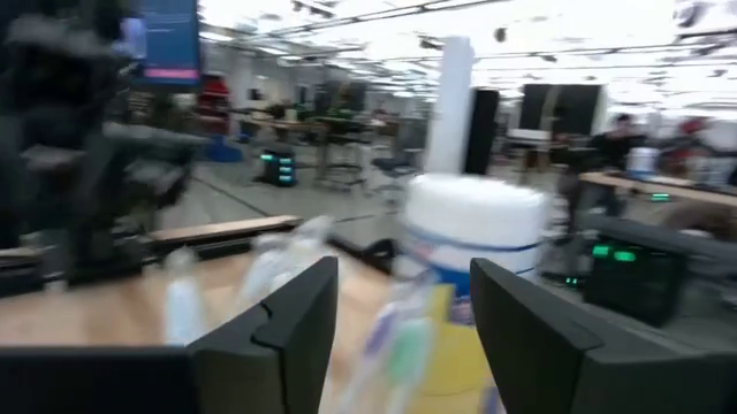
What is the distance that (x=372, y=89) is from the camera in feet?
19.317

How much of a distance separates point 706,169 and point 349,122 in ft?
13.388

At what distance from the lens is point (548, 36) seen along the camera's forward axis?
5.127 metres

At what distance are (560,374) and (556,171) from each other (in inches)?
145.07

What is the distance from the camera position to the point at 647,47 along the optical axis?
4.570m

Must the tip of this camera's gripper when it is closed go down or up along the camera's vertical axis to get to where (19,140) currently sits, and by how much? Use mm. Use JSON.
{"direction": "up", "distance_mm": 62}

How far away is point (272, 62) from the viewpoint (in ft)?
19.026

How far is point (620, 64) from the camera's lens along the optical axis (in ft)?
15.556

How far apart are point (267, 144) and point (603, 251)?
447.4cm

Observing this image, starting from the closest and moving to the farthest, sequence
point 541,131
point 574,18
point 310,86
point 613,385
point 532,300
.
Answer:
point 613,385, point 532,300, point 541,131, point 574,18, point 310,86

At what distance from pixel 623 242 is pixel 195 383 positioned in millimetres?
2976

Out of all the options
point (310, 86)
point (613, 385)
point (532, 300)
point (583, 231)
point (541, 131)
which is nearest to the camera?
point (613, 385)

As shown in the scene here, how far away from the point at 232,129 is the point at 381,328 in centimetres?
623.0

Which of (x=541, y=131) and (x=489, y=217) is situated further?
(x=541, y=131)

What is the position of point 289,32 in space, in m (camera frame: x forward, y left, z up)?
(5.728, 1.205, 2.715)

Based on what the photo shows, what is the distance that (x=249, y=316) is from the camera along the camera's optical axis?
0.069 m

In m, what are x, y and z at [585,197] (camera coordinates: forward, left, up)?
(2.826, -1.652, 0.091)

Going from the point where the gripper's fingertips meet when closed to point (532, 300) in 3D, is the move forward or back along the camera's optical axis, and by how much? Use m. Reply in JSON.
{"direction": "back", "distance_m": 0.033}

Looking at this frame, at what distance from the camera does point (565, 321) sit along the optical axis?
68 millimetres

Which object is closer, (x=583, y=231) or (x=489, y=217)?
(x=489, y=217)

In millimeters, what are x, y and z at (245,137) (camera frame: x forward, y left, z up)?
(5921, 1935, 1139)

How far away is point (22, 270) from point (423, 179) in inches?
20.70

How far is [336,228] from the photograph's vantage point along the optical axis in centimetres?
371.7

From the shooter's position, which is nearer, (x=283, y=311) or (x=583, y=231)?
(x=283, y=311)

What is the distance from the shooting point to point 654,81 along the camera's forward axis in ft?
14.976

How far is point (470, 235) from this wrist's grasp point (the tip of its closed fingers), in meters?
0.154

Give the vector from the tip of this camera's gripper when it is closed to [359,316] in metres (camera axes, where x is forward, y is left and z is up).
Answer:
(0.385, 0.021, -0.124)
